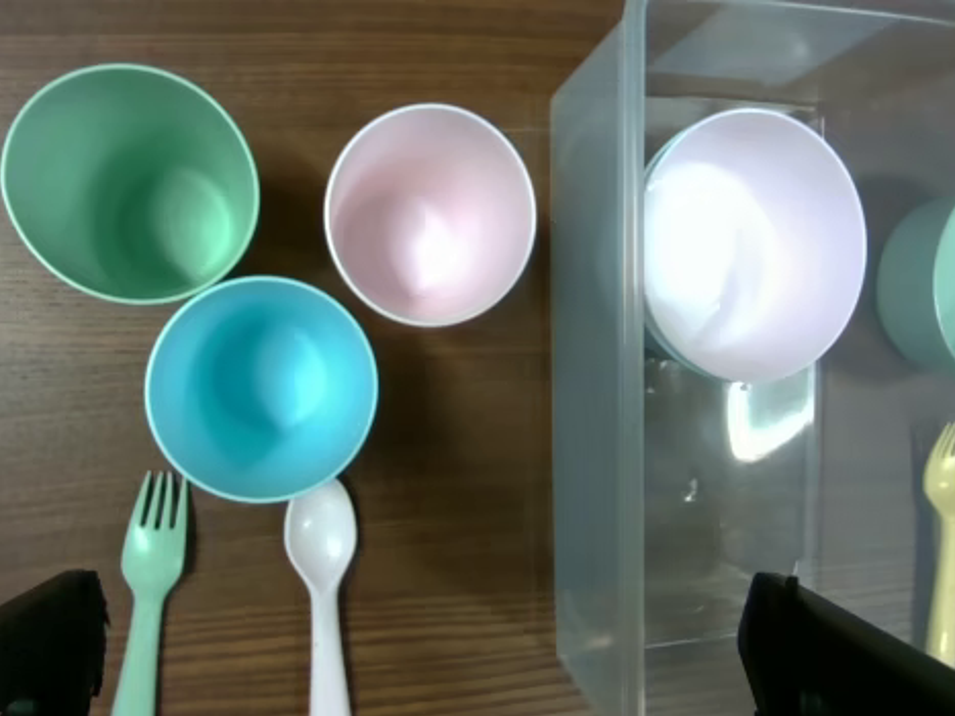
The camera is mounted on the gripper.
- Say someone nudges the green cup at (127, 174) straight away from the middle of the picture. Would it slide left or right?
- left
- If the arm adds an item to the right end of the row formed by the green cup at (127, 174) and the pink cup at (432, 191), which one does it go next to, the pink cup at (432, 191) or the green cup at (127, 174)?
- the pink cup
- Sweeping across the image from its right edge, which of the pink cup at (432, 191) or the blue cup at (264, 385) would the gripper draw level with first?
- the pink cup
